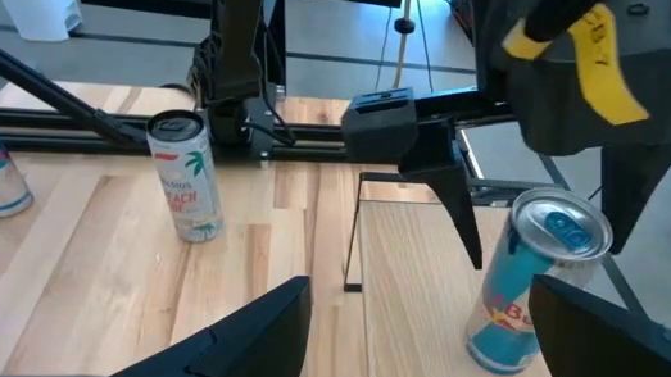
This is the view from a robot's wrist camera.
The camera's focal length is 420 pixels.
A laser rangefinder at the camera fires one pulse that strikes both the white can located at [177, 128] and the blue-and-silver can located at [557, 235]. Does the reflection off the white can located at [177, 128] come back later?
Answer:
Yes.
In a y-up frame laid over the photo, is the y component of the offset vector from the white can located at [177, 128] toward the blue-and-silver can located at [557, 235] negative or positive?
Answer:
Negative.
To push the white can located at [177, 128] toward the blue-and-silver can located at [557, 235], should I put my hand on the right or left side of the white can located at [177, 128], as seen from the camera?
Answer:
Left.
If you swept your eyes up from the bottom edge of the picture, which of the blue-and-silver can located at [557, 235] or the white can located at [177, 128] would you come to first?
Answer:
The blue-and-silver can.
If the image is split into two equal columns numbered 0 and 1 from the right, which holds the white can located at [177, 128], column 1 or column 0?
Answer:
Column 1.
